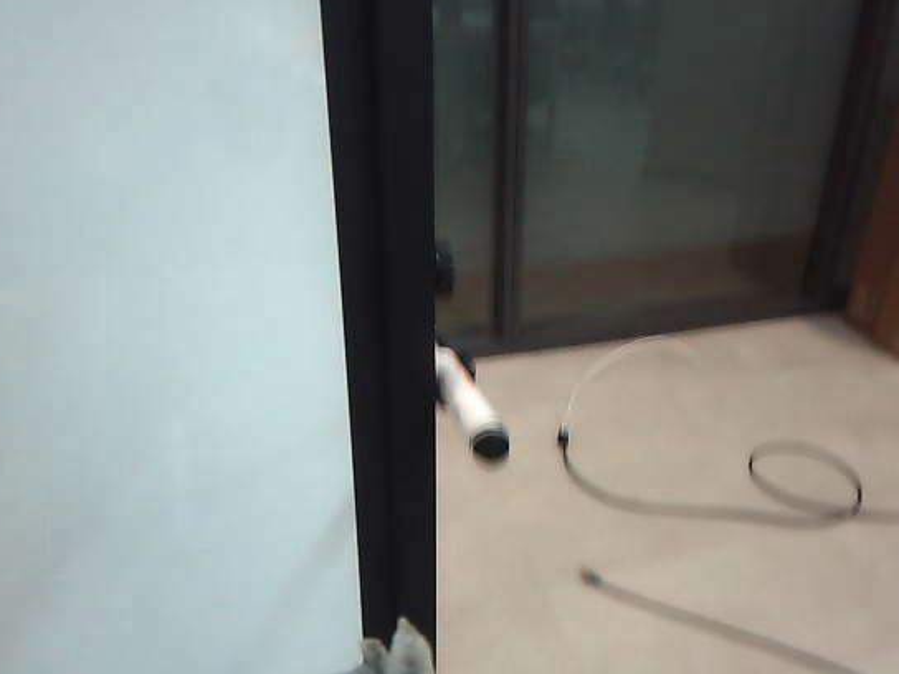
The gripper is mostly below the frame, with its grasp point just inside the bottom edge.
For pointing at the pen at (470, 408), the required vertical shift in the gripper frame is down.
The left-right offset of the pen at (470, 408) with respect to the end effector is 1 cm to the right.
